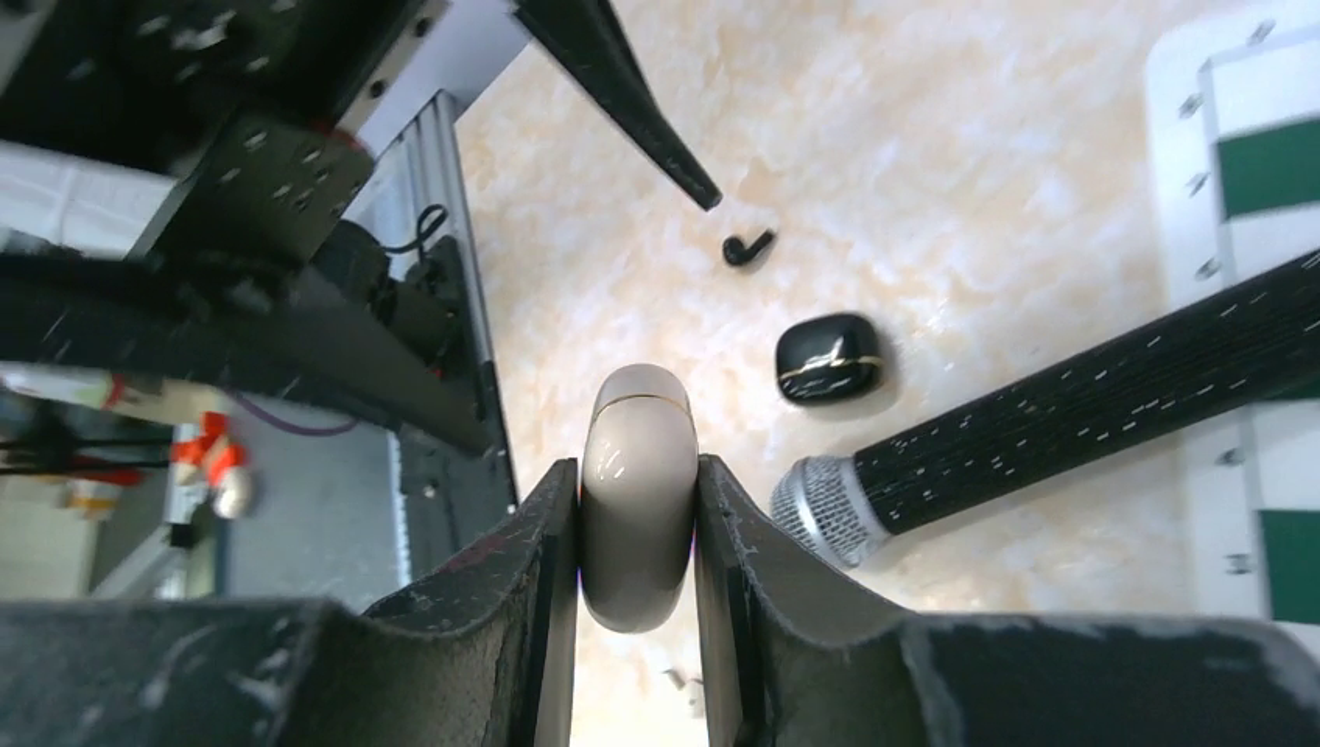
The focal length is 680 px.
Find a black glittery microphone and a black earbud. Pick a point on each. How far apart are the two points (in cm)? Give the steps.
Black glittery microphone: at (1221, 354), depth: about 22.3 cm
Black earbud: at (740, 252), depth: about 39.2 cm
Difference across the image: about 15.6 cm
Depth difference = 39.2 - 22.3 = 16.9 cm
Straight-line distance = sqrt(difference across the image^2 + depth difference^2) = sqrt(15.6^2 + 16.9^2) = 23.0 cm
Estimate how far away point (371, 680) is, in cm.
3.8
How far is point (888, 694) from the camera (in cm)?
3.8
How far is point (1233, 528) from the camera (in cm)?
23.3
